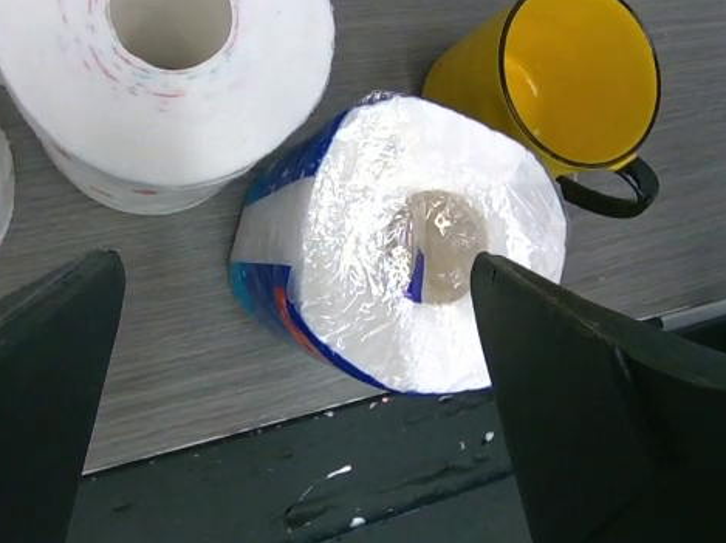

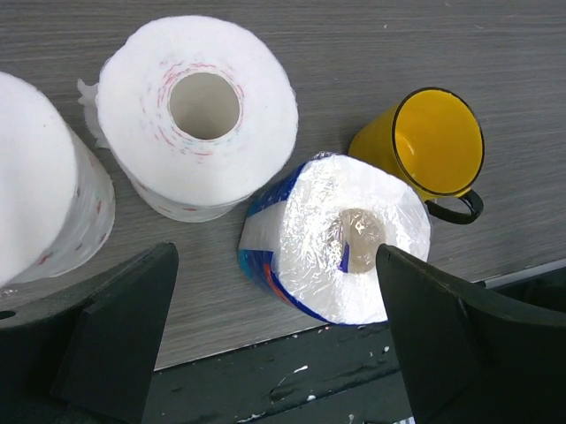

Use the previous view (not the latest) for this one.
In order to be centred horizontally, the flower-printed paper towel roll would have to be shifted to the right.
